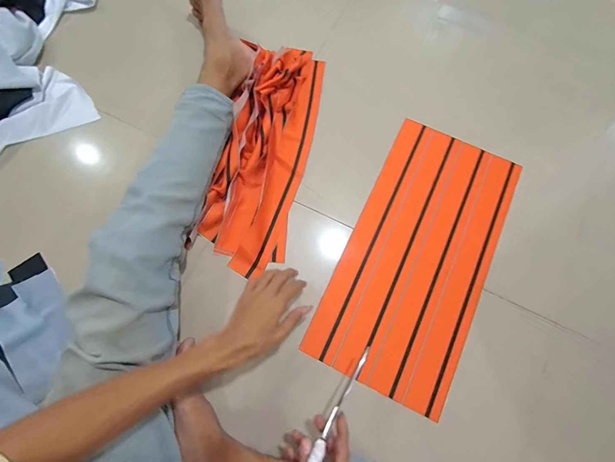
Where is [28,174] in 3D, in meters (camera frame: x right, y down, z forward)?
(-0.509, -0.103, 0.571)

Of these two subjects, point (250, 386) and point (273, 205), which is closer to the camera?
point (250, 386)

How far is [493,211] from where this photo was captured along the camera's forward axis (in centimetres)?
61.6

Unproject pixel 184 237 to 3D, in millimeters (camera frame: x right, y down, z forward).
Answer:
(-203, 10, 524)

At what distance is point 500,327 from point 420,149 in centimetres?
37.1

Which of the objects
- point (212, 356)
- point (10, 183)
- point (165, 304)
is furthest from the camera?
point (10, 183)

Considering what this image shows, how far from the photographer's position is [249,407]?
0.496m

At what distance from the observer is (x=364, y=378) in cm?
53.7

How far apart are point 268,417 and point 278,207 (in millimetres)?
344

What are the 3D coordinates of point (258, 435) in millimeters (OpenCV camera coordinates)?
(-73, 307, 485)

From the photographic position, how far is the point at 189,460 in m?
0.423

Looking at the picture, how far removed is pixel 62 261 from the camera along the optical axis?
0.550m

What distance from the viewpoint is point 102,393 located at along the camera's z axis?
33.9 centimetres

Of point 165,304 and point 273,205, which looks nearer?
point 165,304

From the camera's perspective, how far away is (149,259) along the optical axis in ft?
1.481

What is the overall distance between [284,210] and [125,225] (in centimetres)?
26.1

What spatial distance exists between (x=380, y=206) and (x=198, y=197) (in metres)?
0.325

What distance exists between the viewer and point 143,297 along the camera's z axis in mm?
439

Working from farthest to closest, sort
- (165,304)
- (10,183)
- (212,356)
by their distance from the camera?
(10,183), (165,304), (212,356)

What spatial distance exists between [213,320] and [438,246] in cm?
42.1

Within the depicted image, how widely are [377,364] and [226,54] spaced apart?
62.5cm

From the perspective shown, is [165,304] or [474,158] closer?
[165,304]

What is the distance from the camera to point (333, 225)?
59.7 centimetres
